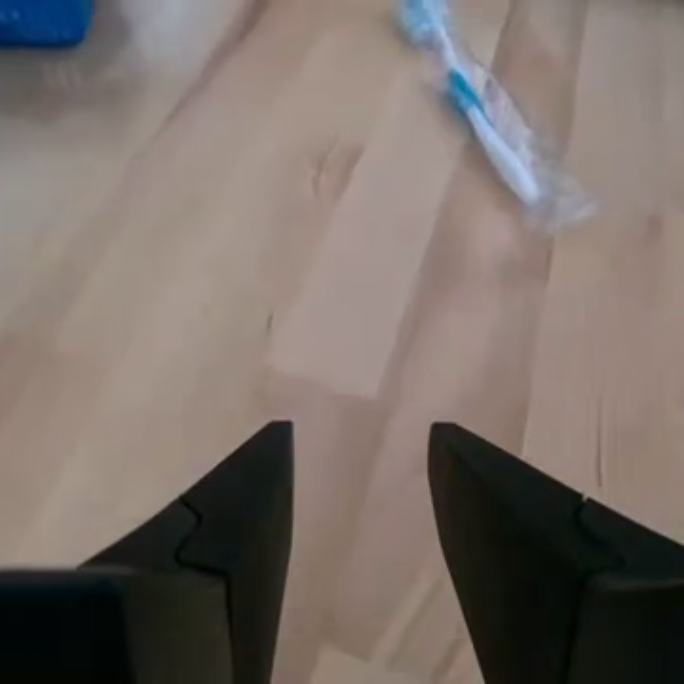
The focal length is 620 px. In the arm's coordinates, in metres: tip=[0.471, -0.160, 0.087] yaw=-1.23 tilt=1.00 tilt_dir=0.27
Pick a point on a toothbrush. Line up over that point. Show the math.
Toothbrush: at (517, 179)
Going straight down, the gripper lands at: (310, 593)
Offset right in the image ≈ 0.090 m
Offset up in the image ≈ 0.176 m
Image right, in the arm's axes = (cos(yaw), sin(yaw)) = (cos(-1.23), sin(-1.23)) = (0.334, -0.942)
Image up, in the arm's axes = (-sin(yaw), cos(yaw)) = (0.942, 0.334)
Move = offset right × image right + offset up × image up = 0.090 × (0.334, -0.942) + 0.176 × (0.942, 0.334) = (0.196, -0.026) m
New position = tip + move = (0.471, -0.160) + (0.196, -0.026) = (0.667, -0.186) m
Length of the move = √(0.196² + (-0.026)²) = 0.198 m
Lined up before moving (within 0.02 m)? 0.198 ≥ 0.02, so no
